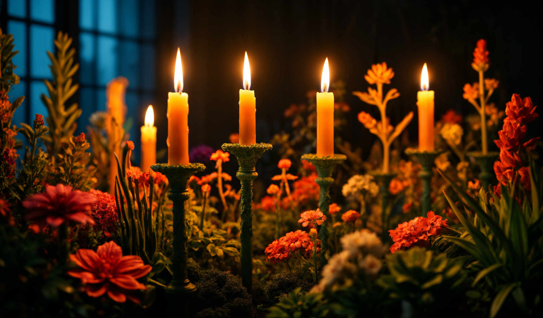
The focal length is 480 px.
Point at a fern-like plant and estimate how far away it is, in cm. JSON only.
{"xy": [61, 95], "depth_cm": 64.7}
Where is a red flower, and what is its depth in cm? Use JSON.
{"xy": [109, 272], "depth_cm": 53.1}
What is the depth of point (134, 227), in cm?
61.5
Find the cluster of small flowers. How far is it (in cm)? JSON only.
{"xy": [514, 142], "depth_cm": 63.5}
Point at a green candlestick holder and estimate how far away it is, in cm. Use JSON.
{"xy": [246, 202], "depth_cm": 66.3}
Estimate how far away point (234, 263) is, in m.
0.768
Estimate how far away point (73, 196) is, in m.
0.524
